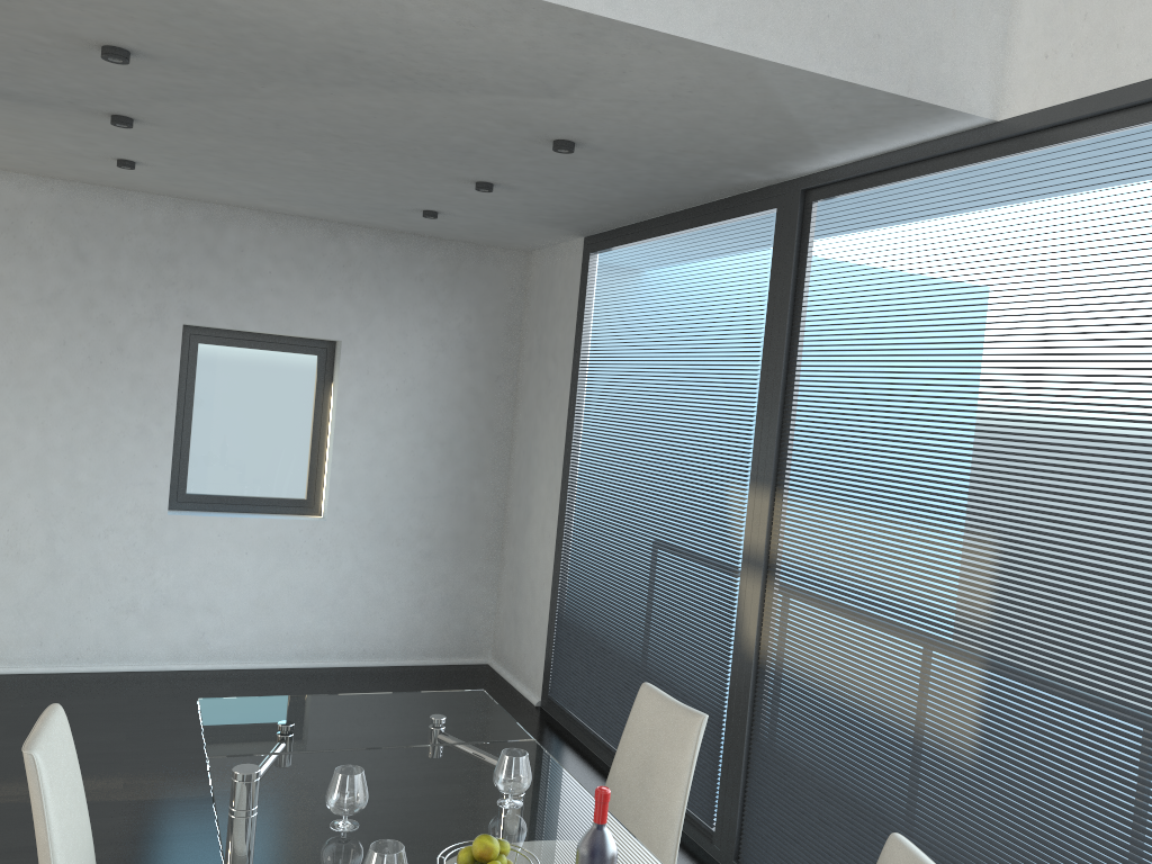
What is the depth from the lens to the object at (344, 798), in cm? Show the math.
Opposite edges: (346, 764), (346, 833)
True span parallel to the image plane ≈ 16.0 cm
Apparent span = 833 − 764 = 69 px
Focal length ≈ 1000 px
Depth = focal length × true span / apparent span = 1000 × 16.0 / 69 = 231.9 cm
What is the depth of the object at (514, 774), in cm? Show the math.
Opposite edges: (512, 747), (512, 808)
True span parallel to the image plane ≈ 15.4 cm
Apparent span = 808 − 747 = 61 px
Depth = focal length × true span / apparent span = 1000 × 15.4 / 61 = 252.5 cm
